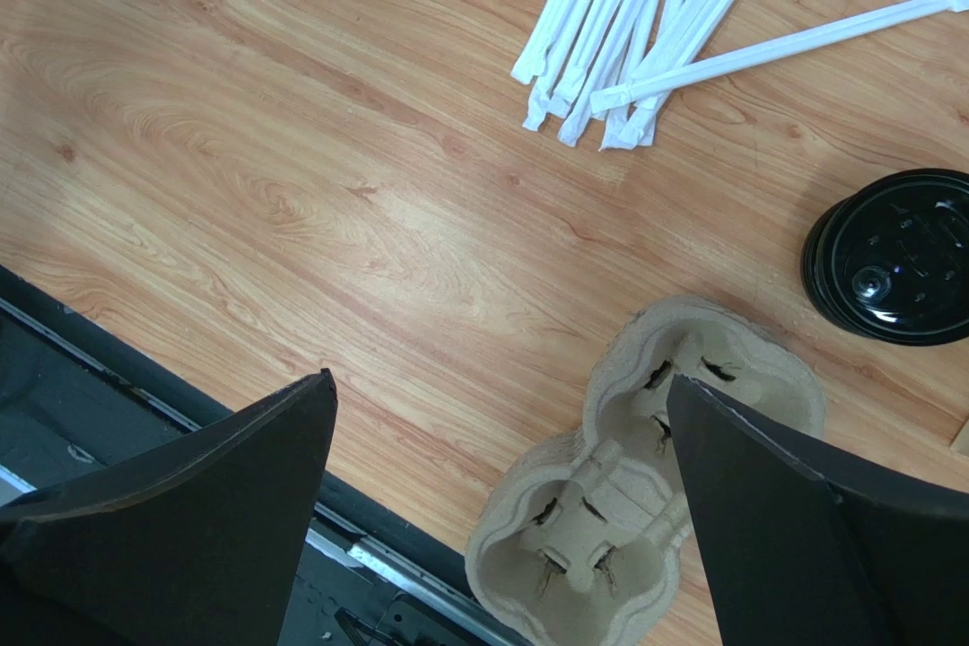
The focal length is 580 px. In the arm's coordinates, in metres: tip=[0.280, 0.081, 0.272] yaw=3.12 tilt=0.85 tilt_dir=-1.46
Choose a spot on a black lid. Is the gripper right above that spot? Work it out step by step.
Black lid: pixel (918, 249)
Spot straight below the gripper: (561, 330)
Gap right in the image ~ 0.192 m
Gap up in the image ~ 0.048 m
Image right, in the arm's axes = (cos(yaw), sin(yaw)) = (cos(3.12), sin(3.12)) = (-1.000, 0.022)
Image up, in the arm's axes = (-sin(yaw), cos(yaw)) = (-0.022, -1.000)
Move = gap right * image right + gap up * image up = 0.192 * (-1.000, 0.022) + 0.048 * (-0.022, -1.000) = (-0.193, -0.044) m
Target = tip + move = (0.280, 0.081) + (-0.193, -0.044) = (0.087, 0.037) m
Distance to move = sqrt((-0.193)**2 + (-0.044)**2) = 0.198 m
Lined up (within 0.02 m)? 0.198 >= 0.02, so no
